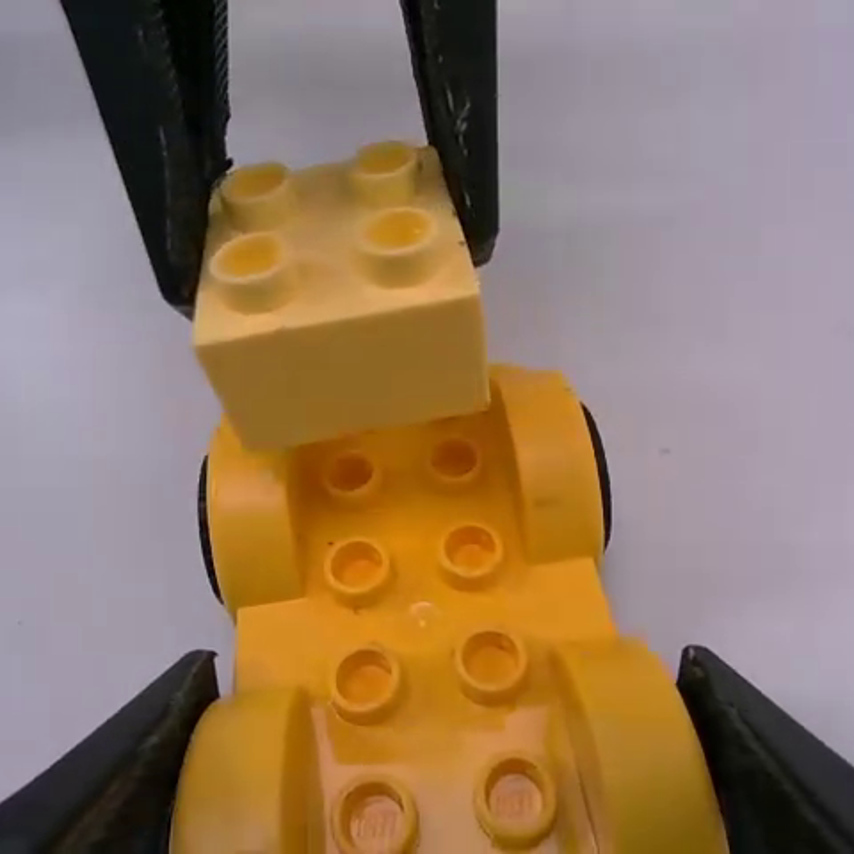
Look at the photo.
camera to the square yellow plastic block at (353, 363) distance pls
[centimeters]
8.2 centimeters
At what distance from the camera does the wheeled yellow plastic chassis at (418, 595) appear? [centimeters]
9.5 centimeters
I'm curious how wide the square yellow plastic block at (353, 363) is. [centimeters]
3.2 centimeters
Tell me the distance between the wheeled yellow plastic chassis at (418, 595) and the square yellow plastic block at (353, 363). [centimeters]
3.3 centimeters
